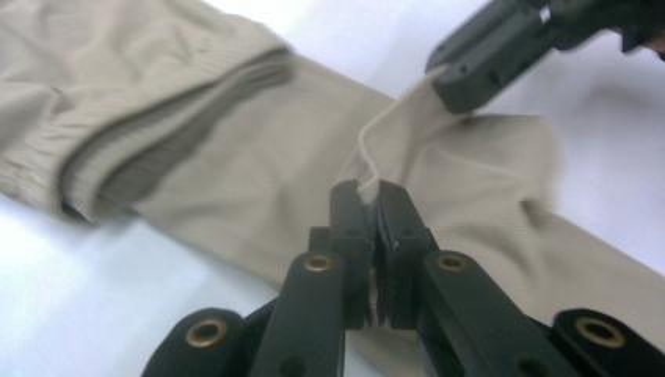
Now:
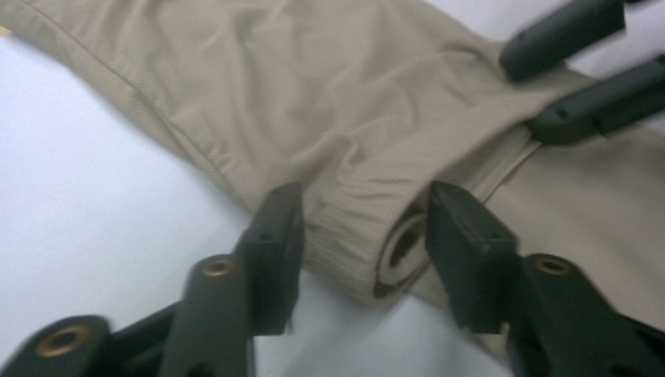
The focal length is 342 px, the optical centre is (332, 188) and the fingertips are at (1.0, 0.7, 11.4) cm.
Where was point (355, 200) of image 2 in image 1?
[46, 141]
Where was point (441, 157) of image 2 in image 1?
[124, 107]
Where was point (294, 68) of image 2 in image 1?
[34, 43]
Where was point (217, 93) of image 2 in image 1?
out of view
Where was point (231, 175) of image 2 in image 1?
out of view
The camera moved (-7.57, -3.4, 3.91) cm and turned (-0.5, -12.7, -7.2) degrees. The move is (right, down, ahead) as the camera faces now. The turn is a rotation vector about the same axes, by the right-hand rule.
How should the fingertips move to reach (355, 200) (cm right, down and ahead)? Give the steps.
Match in image 1: (46, 141)
Lens distortion: small
Without the rotation = (46, 141) rotated by (0.5, 12.7, 7.2) degrees = (163, 118)
Parallax in x = 163 - 355 = -192 px
Pixels from centre = 163 - 332 = -169 px
Depth = (focal length × move right - pixels from centre × move ahead) / parallax = (342 × (-7.57) - (-169) × 3.91) / (-192) = (-2588.94 - (-660.79)) / (-192) = -1928.15 / (-192) = 10.0 cm
Right of the camera = (x - centre x) × depth / focal length = (355 - 332) × 10.0 / 342 = 0.7 cm
Down from the camera = (y - centre y) × depth / focal length = (200 - 188) × 10.0 / 342 = 0.4 cm
From the fingertips = (right, down, depth) - fingertips = (0.7, 0.4, 10.0) - (1.0, 0.7, 11.4) = (-0.3, -0.3, -1.4) cm
Would the fingertips close on that exact spot? yes
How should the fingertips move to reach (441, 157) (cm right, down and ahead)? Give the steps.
Match in image 1: (124, 107)
Lens distortion: small
Without the rotation = (124, 107) rotated by (0.5, 12.7, 7.2) degrees = (227, 93)
Parallax in x = 227 - 441 = -214 px
Pixels from centre = 227 - 332 = -105 px
Depth = (focal length × move right - pixels from centre × move ahead) / parallax = (342 × (-7.57) - (-105) × 3.91) / (-214) = (-2588.94 - (-410.55)) / (-214) = -2178.39 / (-214) = 10.2 cm
Right of the camera = (x - centre x) × depth / focal length = (441 - 332) × 10.2 / 342 = 3.3 cm
Down from the camera = (y - centre y) × depth / focal length = (157 - 188) × 10.2 / 342 = -0.9 cm
From the fingertips = (right, down, depth) - fingertips = (3.3, -0.9, 10.2) - (1.0, 0.7, 11.4) = (2.3, -1.6, -1.2) cm
Would the fingertips close on that exact spot? no
